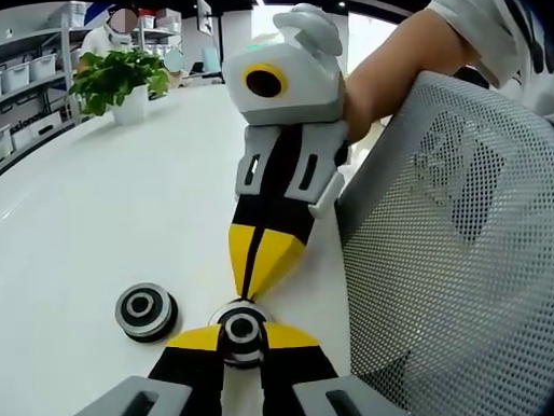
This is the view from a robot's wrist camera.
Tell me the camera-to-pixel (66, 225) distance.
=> 20.0 centimeters
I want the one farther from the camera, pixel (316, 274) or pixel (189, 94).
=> pixel (189, 94)
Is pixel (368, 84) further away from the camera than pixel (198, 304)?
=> yep
